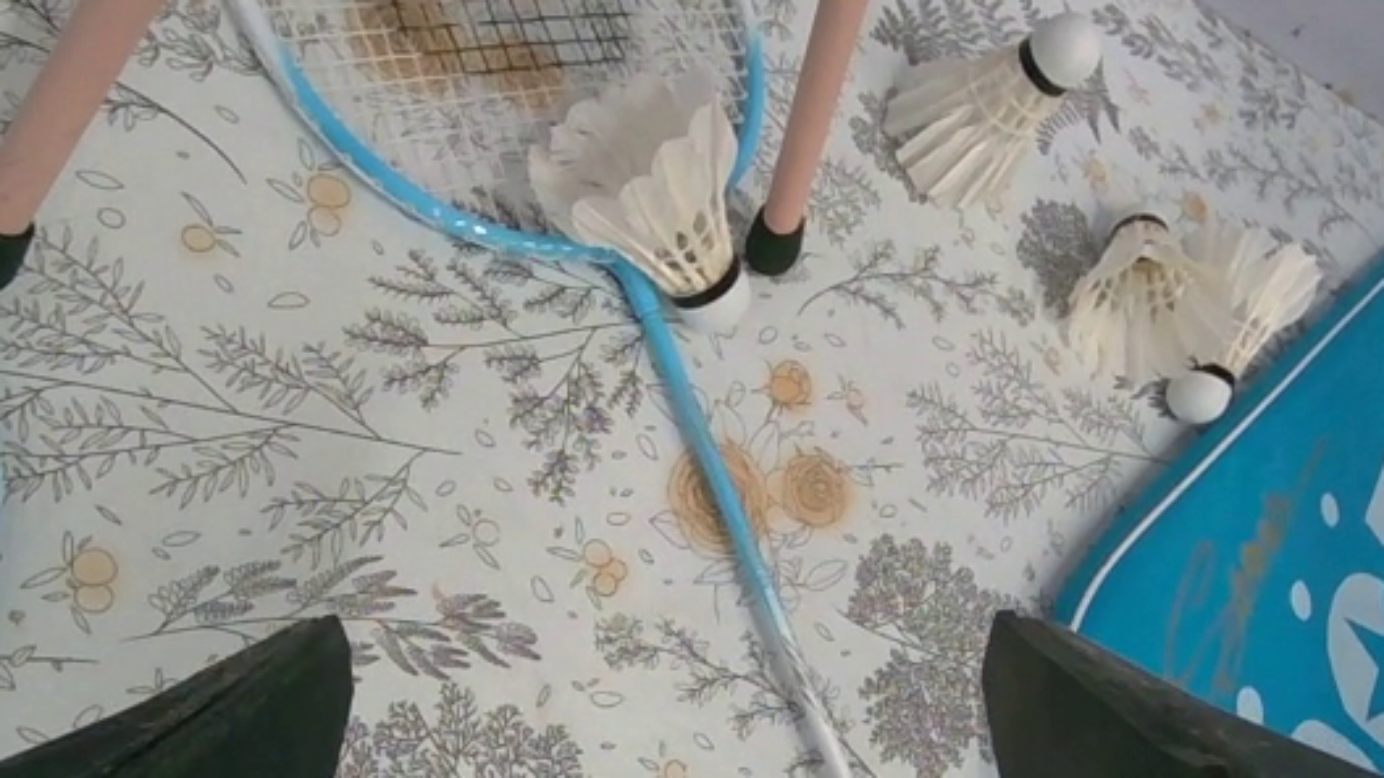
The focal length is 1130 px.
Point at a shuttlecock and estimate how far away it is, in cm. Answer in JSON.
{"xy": [975, 101], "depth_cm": 44.5}
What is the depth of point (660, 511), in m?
0.371
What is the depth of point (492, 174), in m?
0.370
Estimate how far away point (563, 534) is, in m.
0.352
